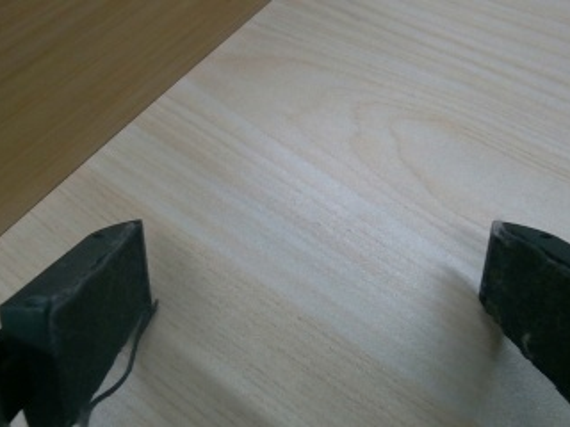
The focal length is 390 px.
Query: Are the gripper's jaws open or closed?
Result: Open, with nothing between them.
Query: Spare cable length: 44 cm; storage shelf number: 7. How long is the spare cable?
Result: The spare cable is 44 cm long.
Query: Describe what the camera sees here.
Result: The view shows a pale surface with a wood-grain pattern, with a darker brown wood-grain area in the upper left corner. Two dark gripper fingers reach in from the lower left and the right, and a thin dark strand hangs by the left one.
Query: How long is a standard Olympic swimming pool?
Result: A standard Olympic swimming pool is 50 metres long.
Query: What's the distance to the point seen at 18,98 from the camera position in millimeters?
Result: 92 mm
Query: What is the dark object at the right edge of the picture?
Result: It looks like one of the gripper's dark fingers.
